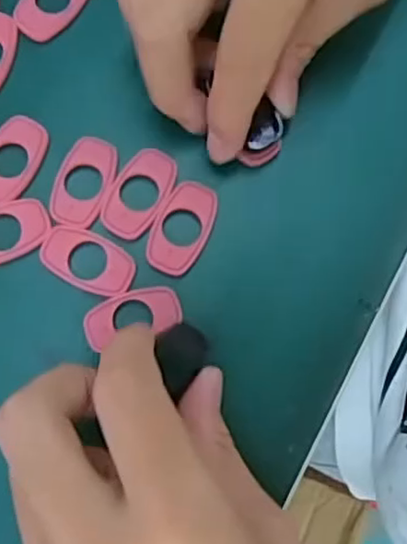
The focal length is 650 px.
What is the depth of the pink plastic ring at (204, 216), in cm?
21.8
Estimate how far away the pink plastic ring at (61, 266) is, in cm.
21.5
